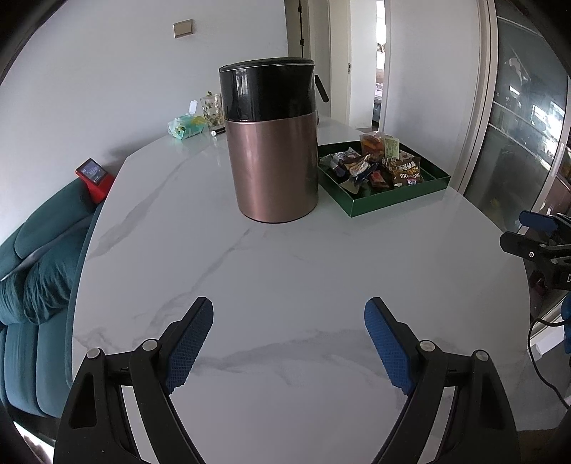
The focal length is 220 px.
<question>Figure out the depth difference between the spot at (435,148) and the closer spot at (319,336)
(Unit: centimetres) Round it.</question>
<answer>by 88 cm</answer>
<question>Figure out the depth difference between the spot at (285,162) and the closer spot at (347,350)
(Unit: centimetres) Round it.</question>
<answer>by 7 cm</answer>
<question>Figure out the depth difference between the spot at (325,238) and the closer spot at (203,418)
(Unit: centimetres) Round it.</question>
<answer>by 16 cm</answer>
<question>Next, the distance between the spot at (253,166) and the spot at (347,350). (Unit: centimetres) Round it.</question>
<answer>Around 25 cm, point to point.</answer>
<question>Estimate how far from the lens the spot at (253,166) is. (Unit: centimetres) Round it.</question>
<answer>28 cm, roughly.</answer>
<question>Length of the straight line joining the spot at (319,336) and the spot at (285,162)? (Unit: centimetres) Round it.</question>
<answer>It comes to 21 cm.</answer>
